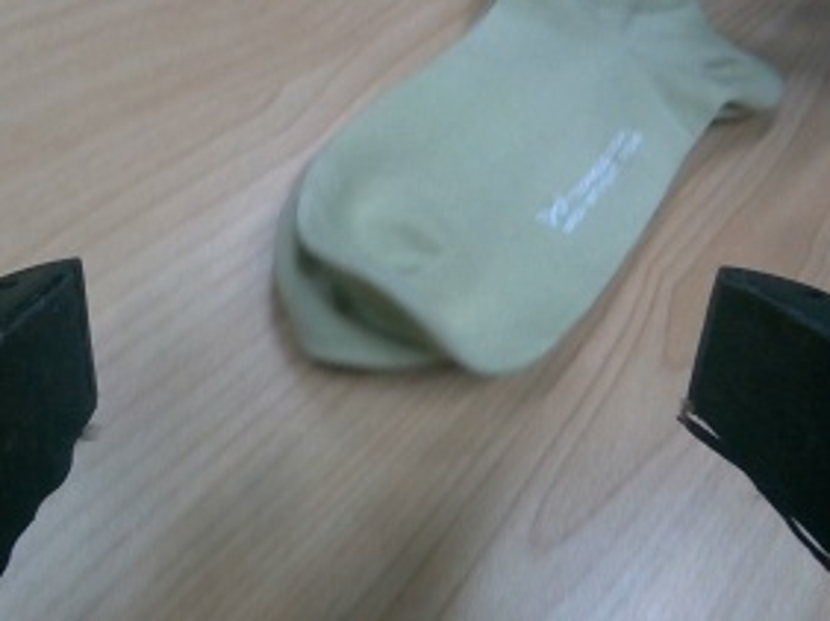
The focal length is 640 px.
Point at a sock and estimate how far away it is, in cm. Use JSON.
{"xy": [478, 198], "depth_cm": 17.6}
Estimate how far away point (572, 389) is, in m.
0.148
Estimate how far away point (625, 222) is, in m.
0.172
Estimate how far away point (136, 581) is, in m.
0.117
